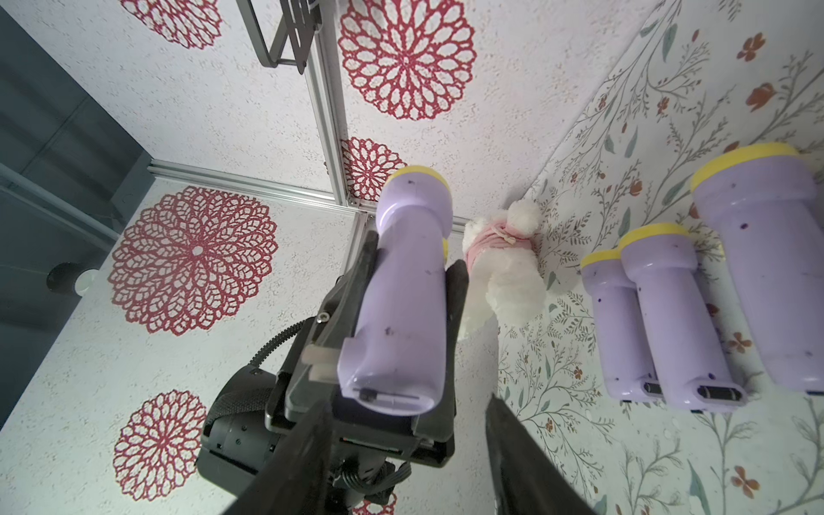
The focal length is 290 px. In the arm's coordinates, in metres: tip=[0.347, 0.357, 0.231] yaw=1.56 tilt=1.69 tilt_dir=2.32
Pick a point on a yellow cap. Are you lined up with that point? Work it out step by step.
Yellow cap: pixel (653, 229)
Where the gripper would land if it went straight down: (410, 416)
Gap right in the picture ~ 0.138 m
Gap up in the picture ~ 0.098 m
Picture right, in the arm's axes = (cos(yaw), sin(yaw)) = (cos(1.56), sin(1.56)) = (0.011, 1.000)
Picture up, in the arm's axes = (-sin(yaw), cos(yaw)) = (-1.000, 0.011)
Move = gap right * picture right + gap up * picture up = 0.138 * (0.011, 1.000) + 0.098 * (-1.000, 0.011) = (-0.096, 0.139) m
Target = tip + move = (0.347, 0.357) + (-0.096, 0.139) = (0.251, 0.496) m
Length of the move = sqrt((-0.096)**2 + 0.139**2) = 0.169 m
Lined up (within 0.02 m)? 0.169 >= 0.02, so no
